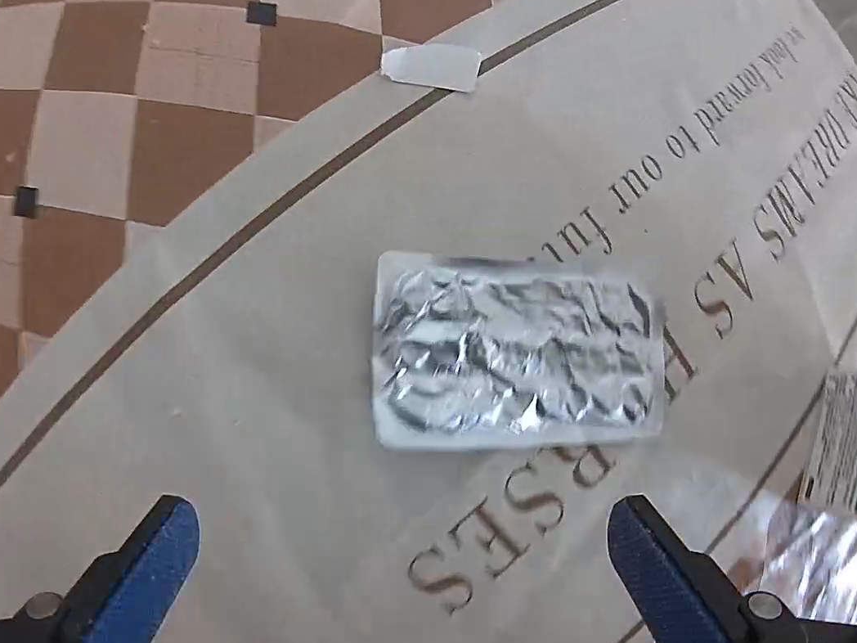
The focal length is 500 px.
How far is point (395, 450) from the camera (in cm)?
16.6
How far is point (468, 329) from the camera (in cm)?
17.0
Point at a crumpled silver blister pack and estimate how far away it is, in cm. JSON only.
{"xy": [516, 362], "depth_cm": 17.2}
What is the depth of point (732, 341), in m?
0.189
